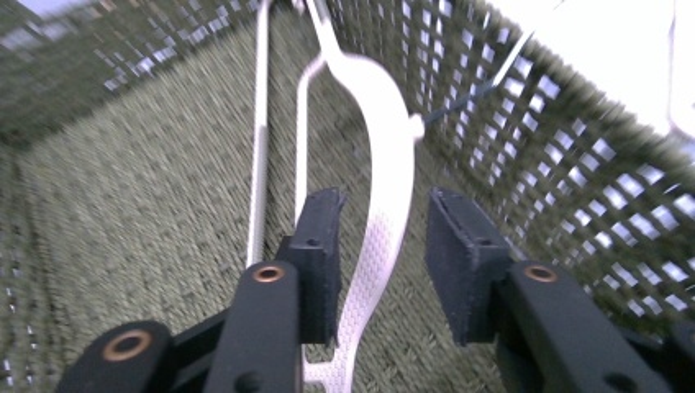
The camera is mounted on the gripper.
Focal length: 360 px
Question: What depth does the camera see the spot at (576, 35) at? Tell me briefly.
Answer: 10.0 in.

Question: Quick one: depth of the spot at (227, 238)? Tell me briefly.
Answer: Somewhere near 8.9 in.

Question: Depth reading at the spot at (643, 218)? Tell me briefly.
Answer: Maybe 4.6 in.

